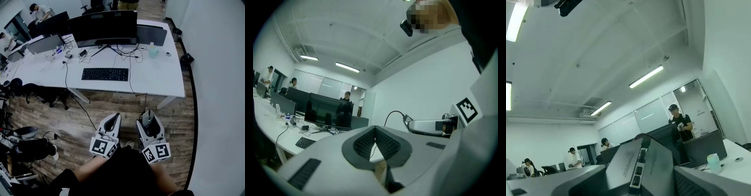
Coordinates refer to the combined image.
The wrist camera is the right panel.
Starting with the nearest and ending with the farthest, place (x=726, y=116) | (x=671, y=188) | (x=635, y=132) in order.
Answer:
(x=671, y=188), (x=726, y=116), (x=635, y=132)

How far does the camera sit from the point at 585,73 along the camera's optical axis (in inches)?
123.31

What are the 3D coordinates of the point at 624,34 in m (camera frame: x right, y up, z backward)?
(-0.135, 1.590, -2.375)

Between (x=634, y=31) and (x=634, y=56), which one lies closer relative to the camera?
(x=634, y=31)

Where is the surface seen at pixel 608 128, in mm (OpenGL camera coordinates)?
(-928, -1365, -4461)

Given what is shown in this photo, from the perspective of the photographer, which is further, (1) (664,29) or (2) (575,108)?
(2) (575,108)

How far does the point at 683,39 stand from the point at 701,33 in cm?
114.4

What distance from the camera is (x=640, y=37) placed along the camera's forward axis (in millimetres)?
2561

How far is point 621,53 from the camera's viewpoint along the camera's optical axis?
290.2 centimetres

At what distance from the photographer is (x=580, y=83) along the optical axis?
340.7 centimetres

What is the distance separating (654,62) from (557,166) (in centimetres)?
541.2

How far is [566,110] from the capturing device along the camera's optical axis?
4320mm

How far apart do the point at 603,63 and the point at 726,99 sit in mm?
3426

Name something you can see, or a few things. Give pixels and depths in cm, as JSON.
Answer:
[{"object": "black mouse", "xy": [636, 179], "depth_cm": 7.3}]

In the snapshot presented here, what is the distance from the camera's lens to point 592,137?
4.76 metres

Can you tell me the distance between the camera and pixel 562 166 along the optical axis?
2.67m

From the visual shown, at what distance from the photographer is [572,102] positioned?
4.18 metres

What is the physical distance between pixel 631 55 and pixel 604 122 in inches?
125.26
